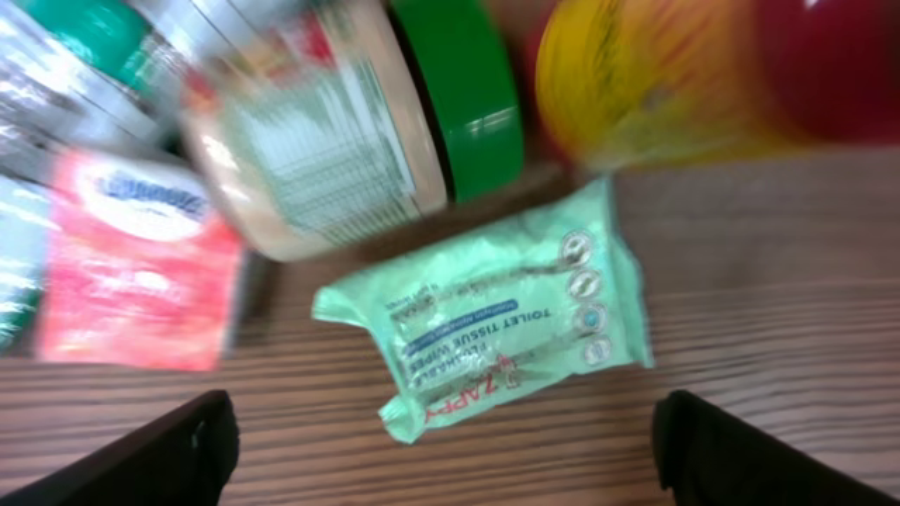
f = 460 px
Measure the gap from the fingertips to the green packet near x=501, y=311. (in cm) Answer: 8.4 cm
How far do I need to slide sideways to line up with the green lid near x=452, y=34? (in cm) Answer: right by 0.1 cm
Give the vertical distance between the gripper's pointing direction and the green lid near x=452, y=34 in the hand-mounted camera view. (in cm) Answer: up by 7.1 cm
Estimate the distance from the camera to the green lid near x=452, y=34. (in cm) Answer: 12.2 cm
